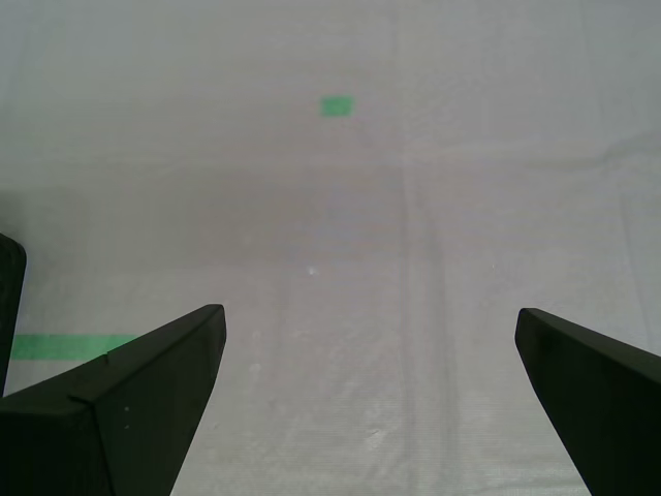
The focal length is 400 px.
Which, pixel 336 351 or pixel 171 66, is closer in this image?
pixel 336 351

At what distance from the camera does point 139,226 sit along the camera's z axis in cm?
32.4

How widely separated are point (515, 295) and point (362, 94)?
0.211 meters

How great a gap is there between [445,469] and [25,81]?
0.489m

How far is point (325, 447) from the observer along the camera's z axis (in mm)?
270

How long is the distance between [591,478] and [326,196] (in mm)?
266

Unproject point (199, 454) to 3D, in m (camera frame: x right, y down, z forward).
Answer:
(-0.094, 0.140, 0.272)

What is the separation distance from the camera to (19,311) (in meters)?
0.307

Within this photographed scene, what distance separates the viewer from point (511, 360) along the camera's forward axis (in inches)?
11.06

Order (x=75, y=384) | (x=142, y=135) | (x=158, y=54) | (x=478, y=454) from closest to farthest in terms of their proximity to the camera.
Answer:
(x=75, y=384) → (x=478, y=454) → (x=142, y=135) → (x=158, y=54)

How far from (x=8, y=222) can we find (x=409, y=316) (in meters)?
0.337

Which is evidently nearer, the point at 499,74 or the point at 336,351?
the point at 336,351

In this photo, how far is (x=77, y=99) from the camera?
364mm

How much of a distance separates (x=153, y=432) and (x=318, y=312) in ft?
0.741

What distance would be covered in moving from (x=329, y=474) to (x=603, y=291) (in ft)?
0.771

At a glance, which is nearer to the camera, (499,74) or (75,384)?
(75,384)

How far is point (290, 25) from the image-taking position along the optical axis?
1.241ft

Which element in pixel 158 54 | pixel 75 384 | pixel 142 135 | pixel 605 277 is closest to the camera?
pixel 75 384

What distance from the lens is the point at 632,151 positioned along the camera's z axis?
1.060ft

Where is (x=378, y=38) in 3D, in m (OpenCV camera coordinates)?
(0.038, -0.196, 0.368)

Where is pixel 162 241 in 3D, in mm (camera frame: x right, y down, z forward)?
(-140, -7, 319)

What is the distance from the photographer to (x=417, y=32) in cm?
36.8

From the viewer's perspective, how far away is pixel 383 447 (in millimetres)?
268
